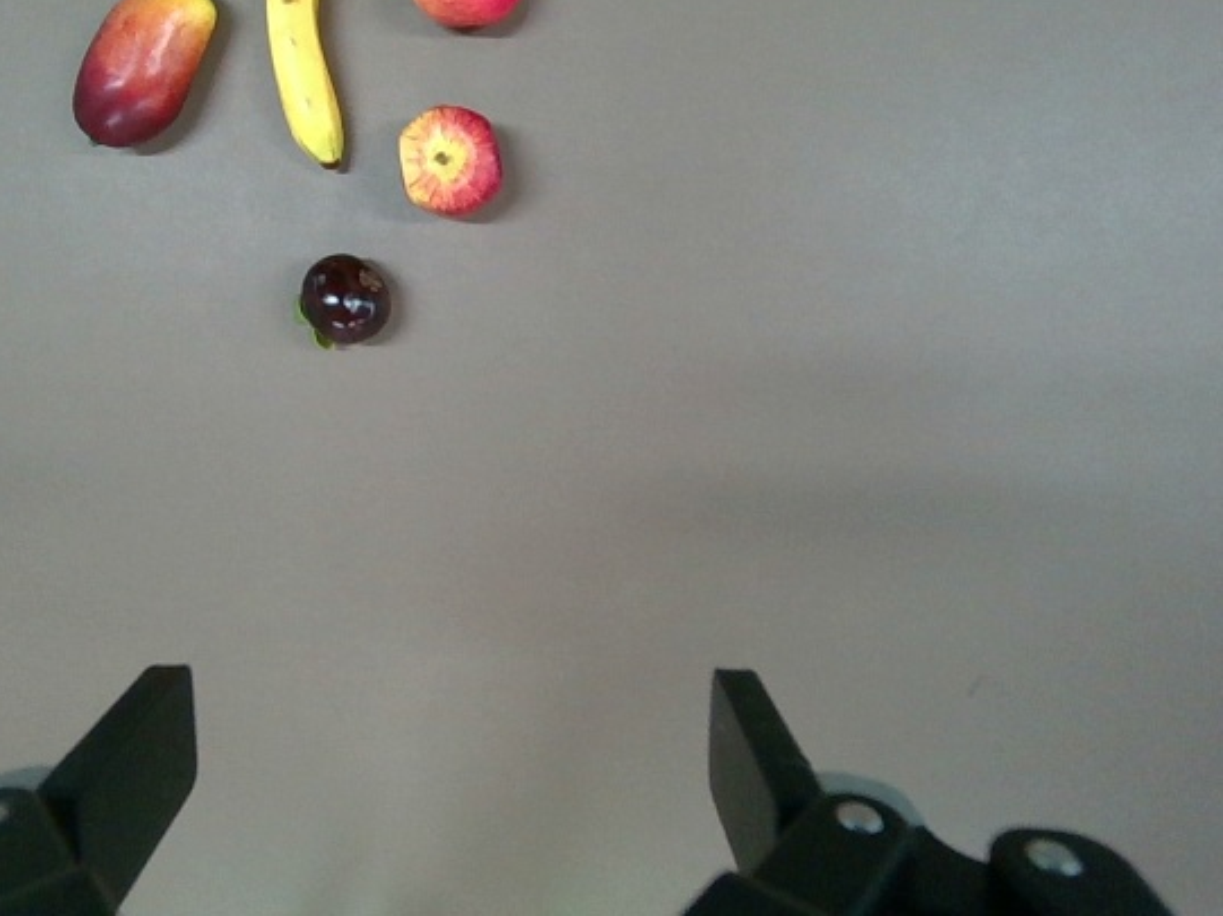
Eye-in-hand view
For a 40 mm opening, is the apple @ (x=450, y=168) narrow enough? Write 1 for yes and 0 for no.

0

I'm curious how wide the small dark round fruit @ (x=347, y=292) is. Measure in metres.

0.059 m

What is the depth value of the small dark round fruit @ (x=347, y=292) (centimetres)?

57.3 cm

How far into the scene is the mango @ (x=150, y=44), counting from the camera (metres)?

0.557 m

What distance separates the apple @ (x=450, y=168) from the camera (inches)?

21.5 in

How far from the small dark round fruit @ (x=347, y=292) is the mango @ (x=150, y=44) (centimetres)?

20.1 cm

